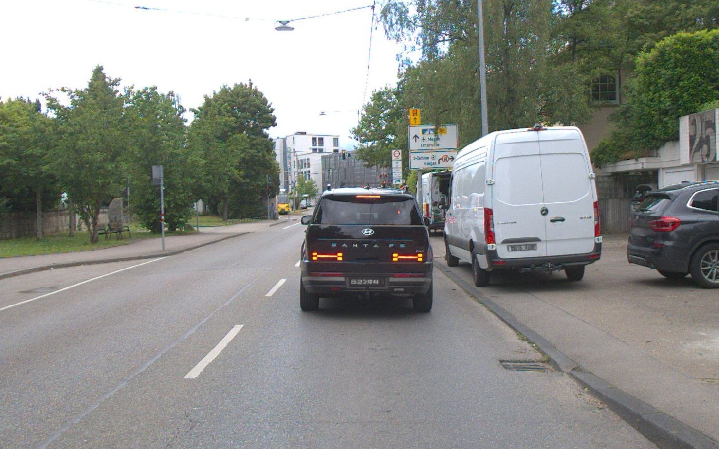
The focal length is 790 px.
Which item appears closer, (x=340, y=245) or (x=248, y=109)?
(x=340, y=245)

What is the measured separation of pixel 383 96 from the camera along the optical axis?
236 ft

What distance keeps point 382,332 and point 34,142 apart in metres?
29.4

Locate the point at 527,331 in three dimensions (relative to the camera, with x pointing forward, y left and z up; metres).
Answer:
(9.46, -2.04, -1.23)

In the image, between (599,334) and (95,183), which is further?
(95,183)

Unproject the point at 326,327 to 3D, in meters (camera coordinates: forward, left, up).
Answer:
(9.95, 0.42, -1.23)

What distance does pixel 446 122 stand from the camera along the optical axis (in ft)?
111

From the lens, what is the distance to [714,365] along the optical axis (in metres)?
7.06

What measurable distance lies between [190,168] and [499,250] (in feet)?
101

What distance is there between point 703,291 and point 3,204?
3203 centimetres

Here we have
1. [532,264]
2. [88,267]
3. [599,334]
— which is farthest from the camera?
[88,267]

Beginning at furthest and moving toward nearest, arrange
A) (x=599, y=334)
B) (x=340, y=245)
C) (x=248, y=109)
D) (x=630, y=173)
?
(x=248, y=109) → (x=630, y=173) → (x=340, y=245) → (x=599, y=334)

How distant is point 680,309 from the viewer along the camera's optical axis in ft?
33.5

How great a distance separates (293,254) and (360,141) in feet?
158

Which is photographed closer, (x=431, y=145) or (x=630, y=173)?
(x=630, y=173)

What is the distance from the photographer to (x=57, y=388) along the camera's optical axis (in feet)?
21.9

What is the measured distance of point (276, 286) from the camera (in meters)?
14.3

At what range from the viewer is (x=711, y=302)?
429 inches

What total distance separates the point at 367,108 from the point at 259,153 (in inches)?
450

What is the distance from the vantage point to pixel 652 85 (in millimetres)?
24349

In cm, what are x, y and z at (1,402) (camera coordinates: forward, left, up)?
(633, 284, -134)

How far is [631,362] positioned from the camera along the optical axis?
24.2ft

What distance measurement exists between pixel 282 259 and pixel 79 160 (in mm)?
13204
